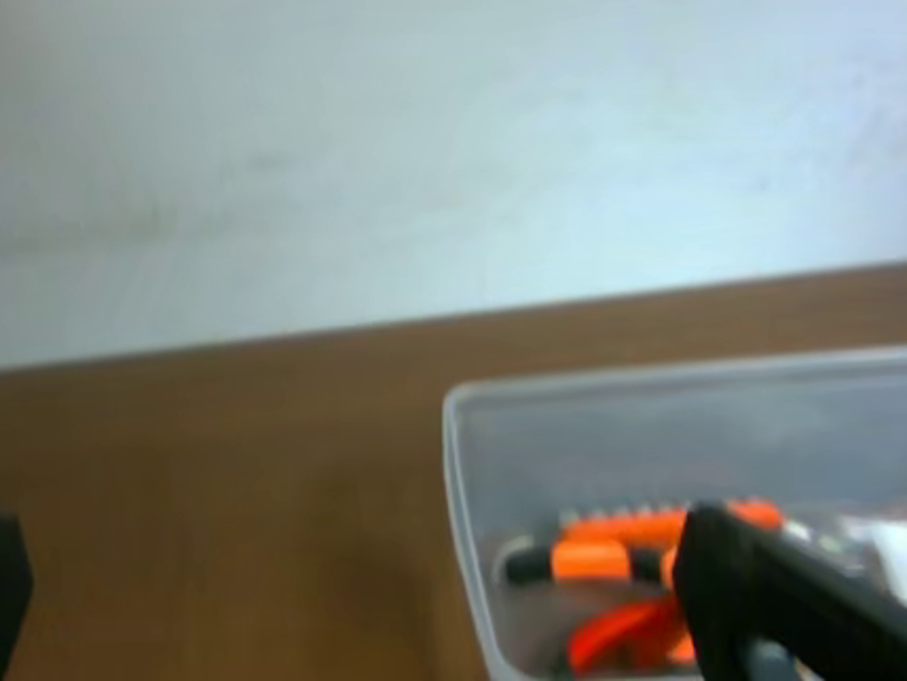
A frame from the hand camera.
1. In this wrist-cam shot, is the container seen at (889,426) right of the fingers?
yes
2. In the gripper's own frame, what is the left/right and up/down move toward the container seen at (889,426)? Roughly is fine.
right 296 millimeters, then down 157 millimeters
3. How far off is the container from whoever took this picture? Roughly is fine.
378 millimeters
